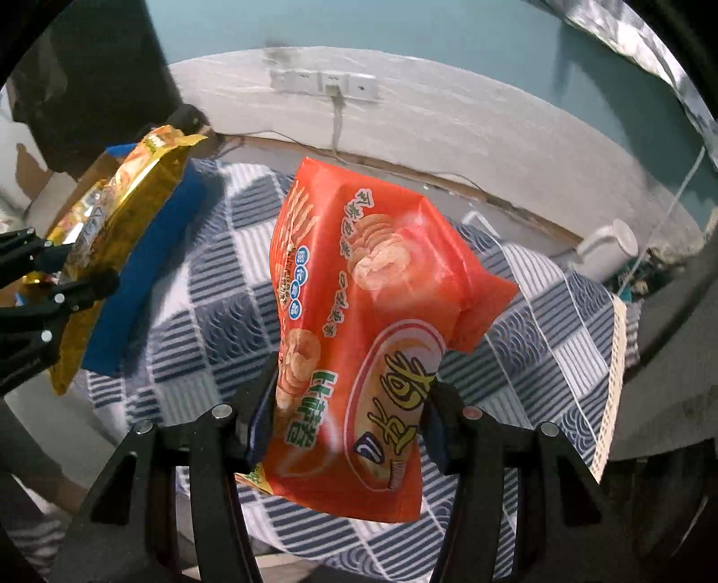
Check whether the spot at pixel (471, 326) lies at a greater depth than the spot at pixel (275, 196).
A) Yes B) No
B)
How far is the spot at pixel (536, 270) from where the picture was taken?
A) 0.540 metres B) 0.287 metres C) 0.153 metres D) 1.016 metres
B)
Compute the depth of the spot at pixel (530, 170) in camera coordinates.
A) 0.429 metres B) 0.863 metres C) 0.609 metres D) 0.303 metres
C)
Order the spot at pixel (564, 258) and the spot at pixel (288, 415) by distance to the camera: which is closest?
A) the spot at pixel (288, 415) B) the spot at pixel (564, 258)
A)
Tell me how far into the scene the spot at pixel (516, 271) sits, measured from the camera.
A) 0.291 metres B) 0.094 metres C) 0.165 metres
A)
